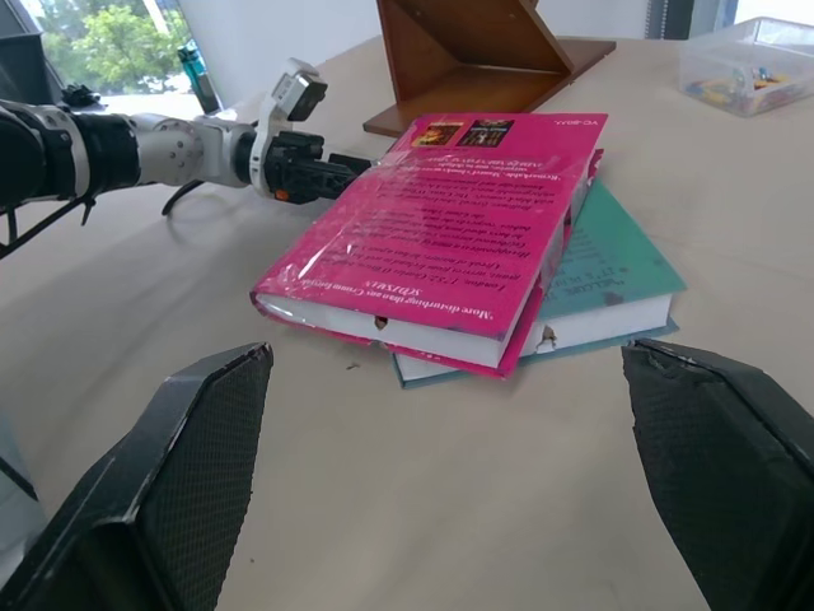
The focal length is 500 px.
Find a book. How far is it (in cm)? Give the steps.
Position in the image: (614, 285)
Endpoints: (559, 268), (668, 314)
Size in pixels = √((668 − 559)² + (314 − 268)²) = 118 px
True size ≈ 6.5 cm
Depth = focal length × true size / size in pixels = 500 × 6.5 / 118 = 27.5 cm
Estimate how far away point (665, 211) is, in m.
0.350
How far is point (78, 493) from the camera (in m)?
0.059
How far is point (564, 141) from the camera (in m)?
0.357
